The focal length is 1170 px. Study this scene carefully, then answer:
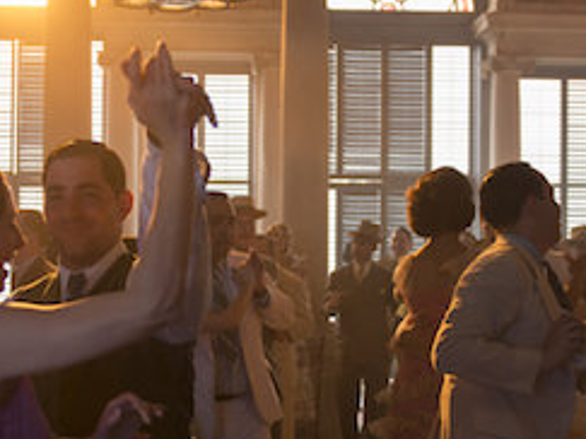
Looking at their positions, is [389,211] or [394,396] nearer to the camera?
[394,396]

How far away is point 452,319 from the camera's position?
3.42 m

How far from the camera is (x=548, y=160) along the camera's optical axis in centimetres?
1643

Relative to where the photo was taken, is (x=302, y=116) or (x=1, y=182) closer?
(x=1, y=182)

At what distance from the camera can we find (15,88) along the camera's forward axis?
15856 mm

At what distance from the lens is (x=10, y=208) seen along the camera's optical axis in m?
1.85

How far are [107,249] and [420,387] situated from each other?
202 cm

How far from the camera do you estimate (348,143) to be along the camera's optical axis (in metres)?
16.5

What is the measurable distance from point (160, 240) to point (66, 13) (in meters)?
7.77

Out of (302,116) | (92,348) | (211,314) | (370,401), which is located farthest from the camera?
(302,116)

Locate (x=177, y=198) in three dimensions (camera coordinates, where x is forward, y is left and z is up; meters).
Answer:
(1.71, 0.17, 0.03)

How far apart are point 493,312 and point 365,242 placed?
5.32m

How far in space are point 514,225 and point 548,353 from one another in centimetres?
49

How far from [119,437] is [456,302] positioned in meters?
1.82

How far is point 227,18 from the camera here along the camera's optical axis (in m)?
15.7

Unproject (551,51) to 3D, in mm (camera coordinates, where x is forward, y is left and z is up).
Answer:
(15879, -3445, 2234)

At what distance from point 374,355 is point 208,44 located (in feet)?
27.0

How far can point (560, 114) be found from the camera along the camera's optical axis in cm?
1638

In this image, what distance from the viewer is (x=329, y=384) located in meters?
8.97

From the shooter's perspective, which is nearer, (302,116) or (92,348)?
(92,348)

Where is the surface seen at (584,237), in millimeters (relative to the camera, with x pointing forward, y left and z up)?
(9998, -2468, -158)

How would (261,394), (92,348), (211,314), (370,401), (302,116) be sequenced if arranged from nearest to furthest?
(92,348) < (211,314) < (261,394) < (370,401) < (302,116)

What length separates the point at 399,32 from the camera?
1635cm
